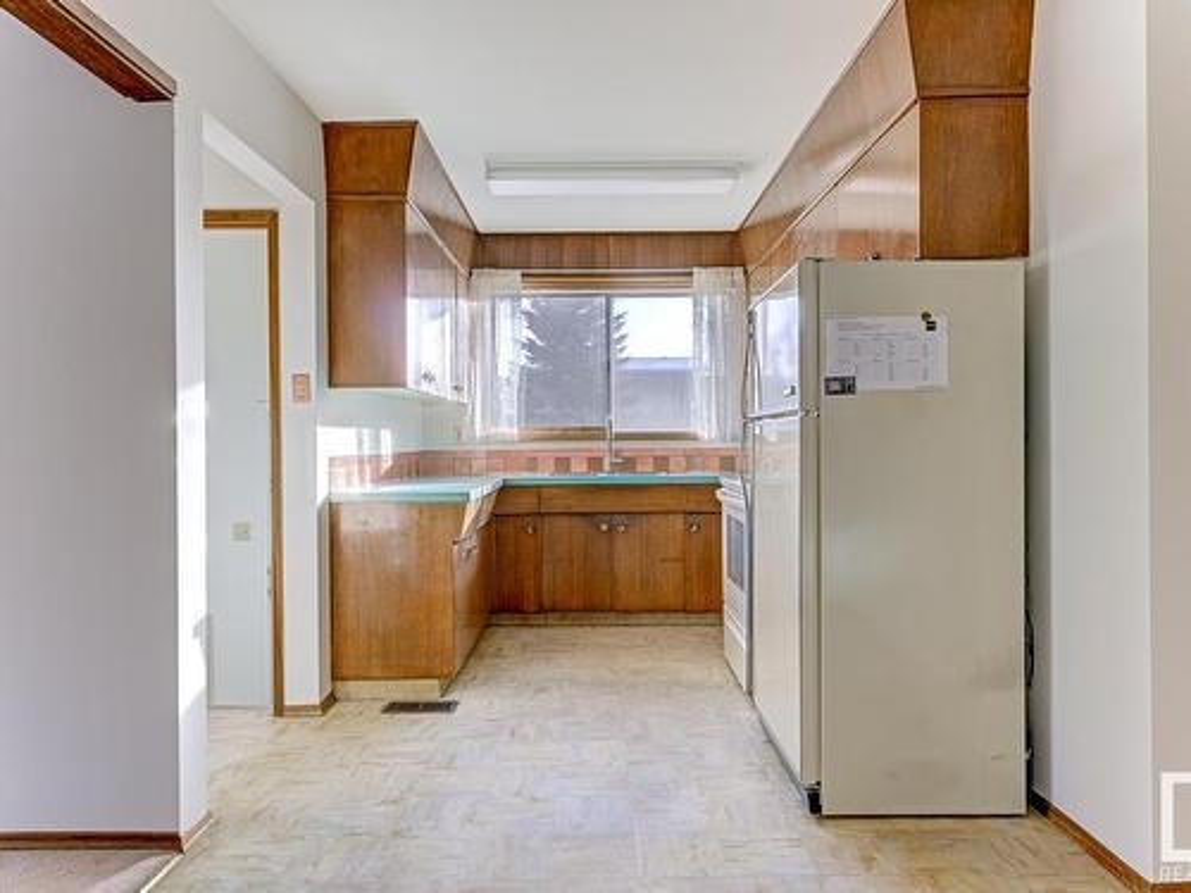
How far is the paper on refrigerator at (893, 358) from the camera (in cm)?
237.3
